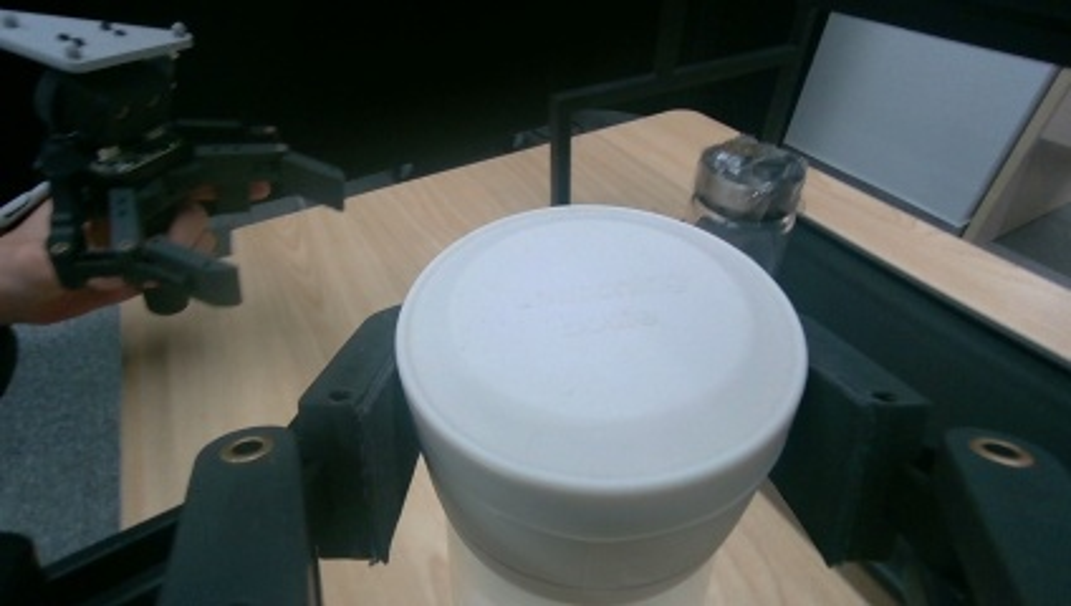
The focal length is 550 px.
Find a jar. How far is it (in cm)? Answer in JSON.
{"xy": [602, 329], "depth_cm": 7.6}
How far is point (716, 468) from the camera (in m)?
0.062
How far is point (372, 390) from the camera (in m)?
0.073
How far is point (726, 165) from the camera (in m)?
0.323
